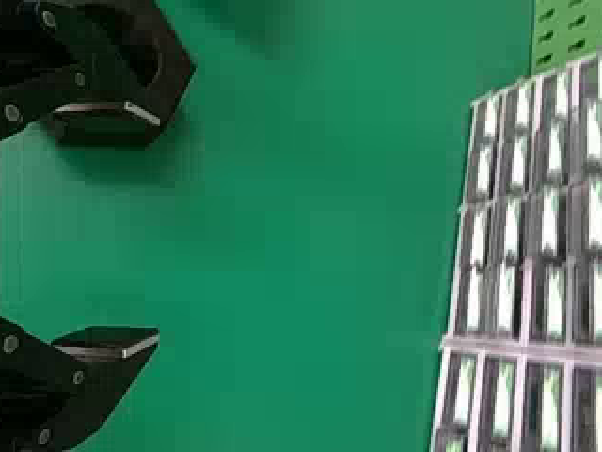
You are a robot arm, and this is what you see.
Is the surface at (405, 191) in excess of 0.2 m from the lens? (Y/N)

Y

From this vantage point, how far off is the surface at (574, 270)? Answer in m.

~0.345 m

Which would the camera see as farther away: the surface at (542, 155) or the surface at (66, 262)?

The surface at (542, 155)

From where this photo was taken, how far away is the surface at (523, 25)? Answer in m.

~0.682 m

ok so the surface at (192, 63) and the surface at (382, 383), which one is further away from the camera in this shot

The surface at (382, 383)

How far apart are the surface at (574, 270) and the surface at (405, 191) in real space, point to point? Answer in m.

~0.181 m

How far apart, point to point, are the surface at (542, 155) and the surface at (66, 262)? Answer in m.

~0.442 m

